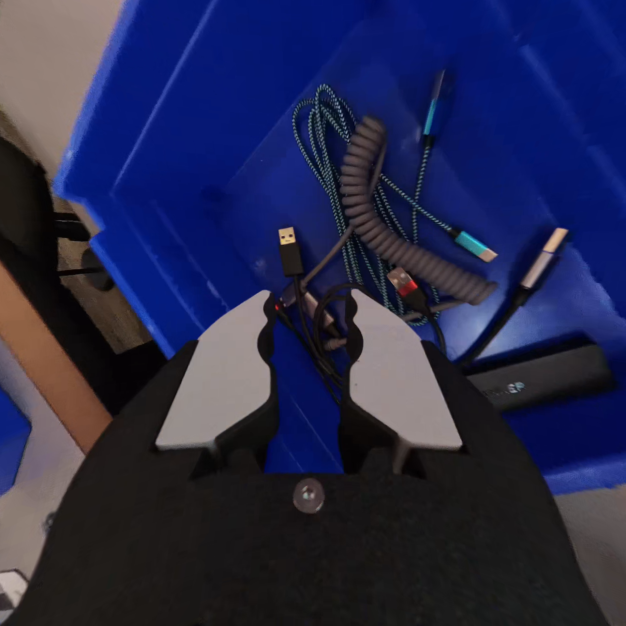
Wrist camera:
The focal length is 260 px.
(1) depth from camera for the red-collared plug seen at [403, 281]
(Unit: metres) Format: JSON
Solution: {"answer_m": 0.169}
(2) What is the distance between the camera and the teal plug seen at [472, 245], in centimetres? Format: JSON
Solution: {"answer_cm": 15.6}
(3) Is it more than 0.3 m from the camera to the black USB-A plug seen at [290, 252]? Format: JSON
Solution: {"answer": false}
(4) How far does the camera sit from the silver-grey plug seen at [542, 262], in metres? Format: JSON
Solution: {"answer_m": 0.141}
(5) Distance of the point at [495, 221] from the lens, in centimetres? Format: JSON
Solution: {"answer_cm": 15.7}
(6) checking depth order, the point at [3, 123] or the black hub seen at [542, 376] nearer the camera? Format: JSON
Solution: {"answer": "black hub seen at [542, 376]"}
